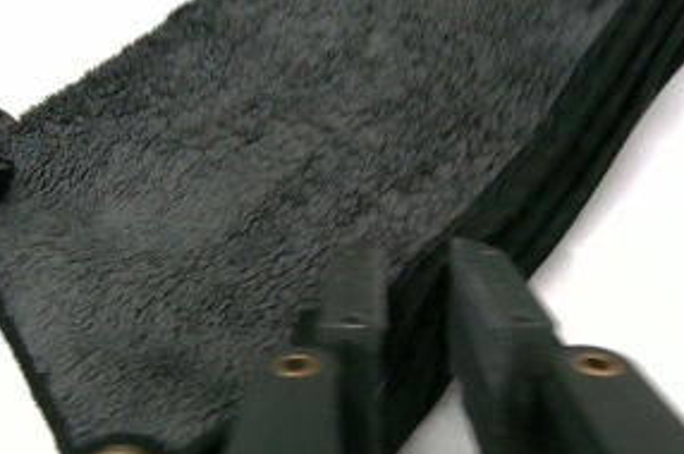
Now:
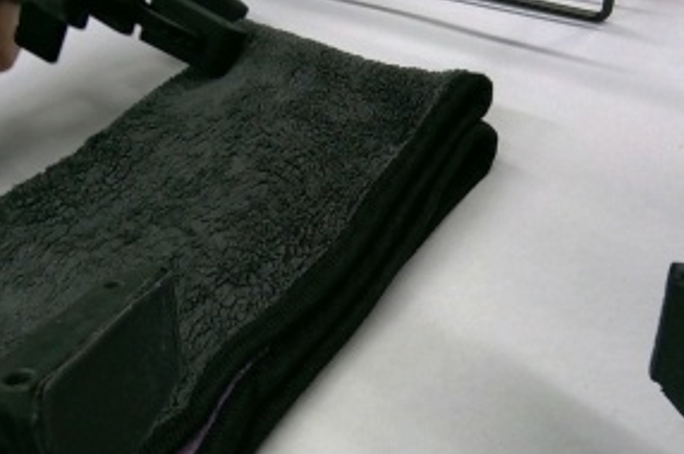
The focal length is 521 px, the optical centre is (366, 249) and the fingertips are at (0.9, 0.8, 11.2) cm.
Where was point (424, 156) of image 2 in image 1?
[648, 21]
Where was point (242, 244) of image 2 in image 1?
[406, 141]
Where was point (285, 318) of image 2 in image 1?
[482, 229]
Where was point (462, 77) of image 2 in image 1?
out of view
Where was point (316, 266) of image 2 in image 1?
[513, 165]
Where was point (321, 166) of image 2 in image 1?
[492, 42]
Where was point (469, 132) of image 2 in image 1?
out of view
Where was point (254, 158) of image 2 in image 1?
[399, 36]
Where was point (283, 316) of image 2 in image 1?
[478, 226]
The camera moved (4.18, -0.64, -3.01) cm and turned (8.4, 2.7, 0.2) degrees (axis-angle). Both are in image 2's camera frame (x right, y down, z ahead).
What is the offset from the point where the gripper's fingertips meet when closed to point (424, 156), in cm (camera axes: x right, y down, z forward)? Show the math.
Match in image 1: (648, 21)
Lens distortion: small
Without the rotation = (648, 21) rotated by (-8.4, -2.7, -0.2) degrees = (603, 110)
Parallax in x = 603 − 424 = 179 px
Pixels from centre = 603 − 366 = 237 px
Depth = (focal length × move right − pixels from centre × move ahead) / parallax = (521 × 4.18 − 237 × (-3.01)) / 179 = (2177.78 − (-713.37)) / 179 = 2891.15 / 179 = 16.2 cm
Right of the camera = (x − centre x) × depth / focal length = (424 − 366) × 16.2 / 521 = 1.8 cm
Down from the camera = (y − centre y) × depth / focal length = (156 − 249) × 16.2 / 521 = -2.9 cm
From the fingertips = (right, down, depth) − fingertips = (1.8, -2.9, 16.2) − (0.9, 0.8, 11.2) = (0.9, -3.7, 5.0) cm
Between the fingers? no
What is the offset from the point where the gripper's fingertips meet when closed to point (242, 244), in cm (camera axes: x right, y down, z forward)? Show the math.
Match in image 1: (406, 141)
Lens distortion: small
Without the rotation = (406, 141) rotated by (-8.4, -2.7, -0.2) degrees = (381, 219)
Parallax in x = 381 − 242 = 139 px
Pixels from centre = 381 − 366 = 15 px
Depth = (focal length × move right − pixels from centre × move ahead) / parallax = (521 × 4.18 − 15 × (-3.01)) / 139 = (2177.78 − (-45.15)) / 139 = 2222.93 / 139 = 16.0 cm
Right of the camera = (x − centre x) × depth / focal length = (242 − 366) × 16.0 / 521 = -3.8 cm
Down from the camera = (y − centre y) × depth / focal length = (244 − 249) × 16.0 / 521 = -0.2 cm
From the fingertips = (right, down, depth) − fingertips = (-3.8, -0.2, 16.0) − (0.9, 0.8, 11.2) = (-4.7, -1.0, 4.8) cm
Between the fingers? no
